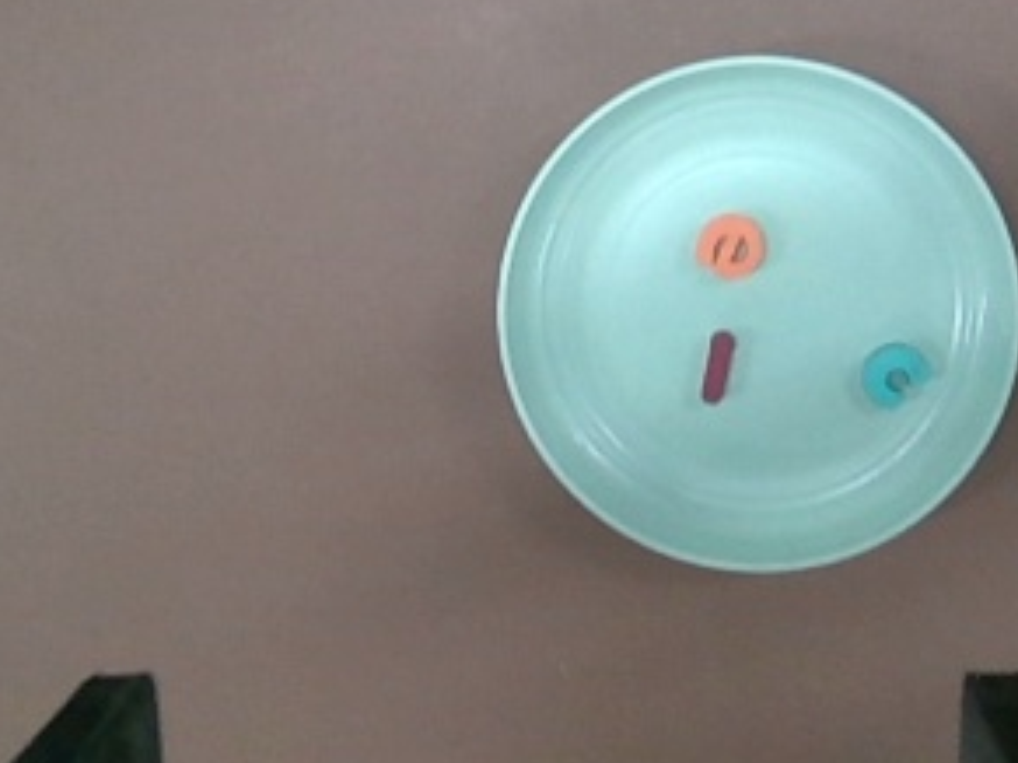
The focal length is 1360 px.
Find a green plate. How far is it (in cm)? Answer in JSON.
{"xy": [855, 348], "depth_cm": 52.9}
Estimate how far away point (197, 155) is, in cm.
54.5
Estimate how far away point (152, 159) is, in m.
0.55
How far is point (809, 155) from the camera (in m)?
0.52
